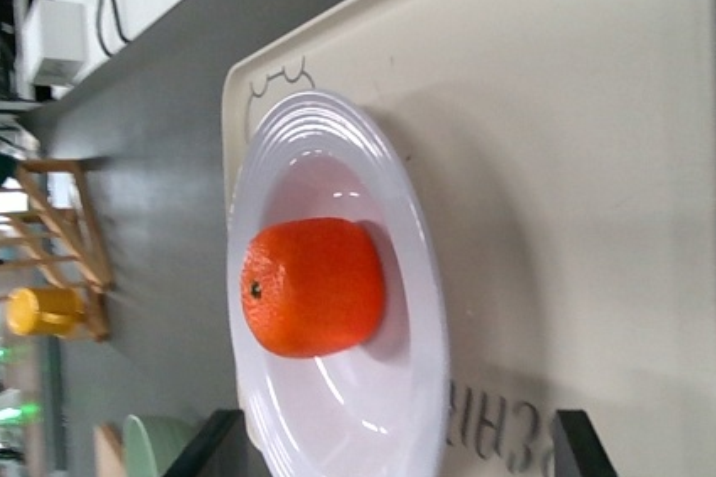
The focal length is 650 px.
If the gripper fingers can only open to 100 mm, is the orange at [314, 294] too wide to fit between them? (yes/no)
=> No.
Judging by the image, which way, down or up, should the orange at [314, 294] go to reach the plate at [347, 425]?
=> down
